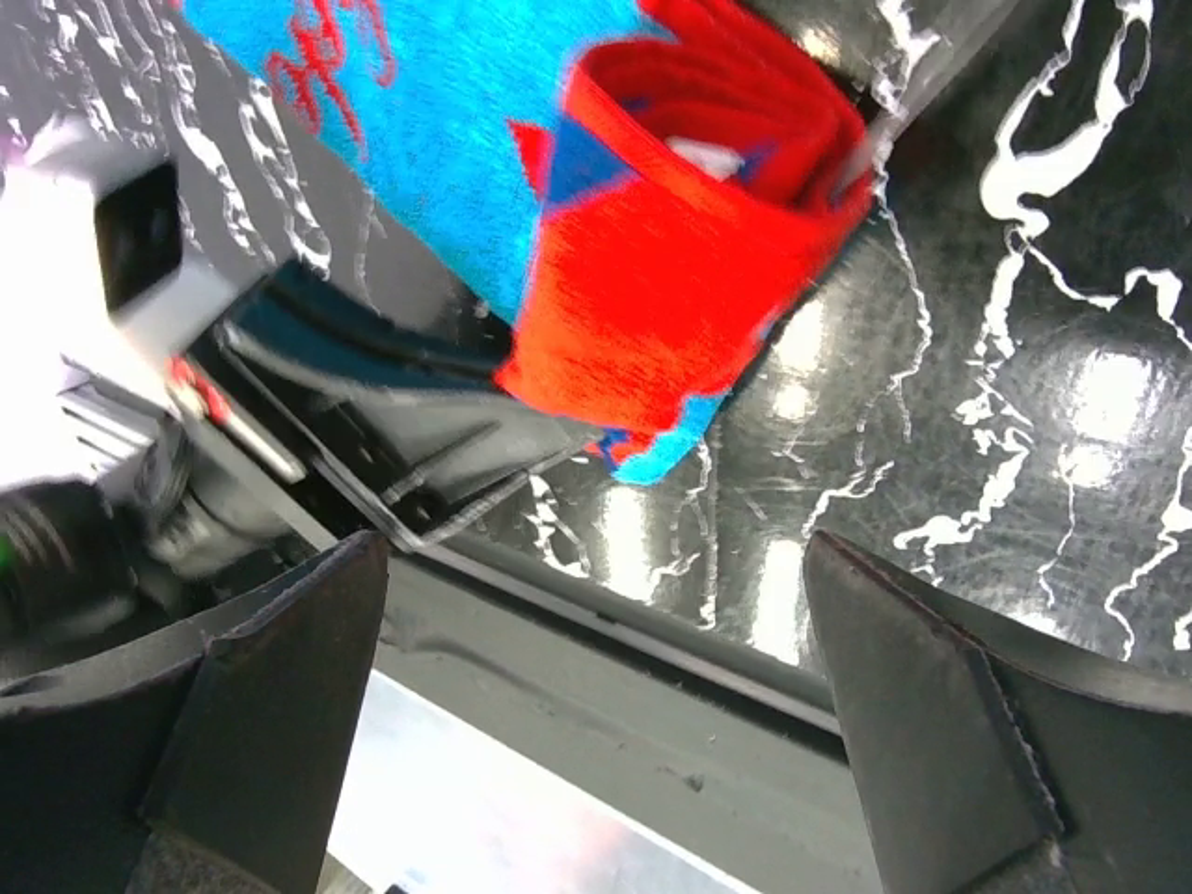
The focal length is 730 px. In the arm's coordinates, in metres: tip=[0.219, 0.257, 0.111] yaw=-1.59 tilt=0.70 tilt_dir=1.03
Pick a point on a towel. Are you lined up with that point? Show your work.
Towel: pixel (615, 166)
Going straight down, the gripper lands at: (797, 375)
Gap right in the image ≈ -0.025 m
Gap up in the image ≈ 0.066 m
Image right, in the arm's axes = (cos(yaw), sin(yaw)) = (cos(-1.59), sin(-1.59)) = (-0.019, -1.000)
Image up, in the arm's axes = (-sin(yaw), cos(yaw)) = (1.000, -0.019)
Move = gap right × image right + gap up × image up = -0.025 × (-0.019, -1.000) + 0.066 × (1.000, -0.019) = (0.066, 0.024) m
Goal = tip + move = (0.219, 0.257) + (0.066, 0.024) = (0.285, 0.281) m
Length of the move = √(0.066² + 0.024²) = 0.070 m
Lined up (within 0.02 m)? 0.070 ≥ 0.02, so no
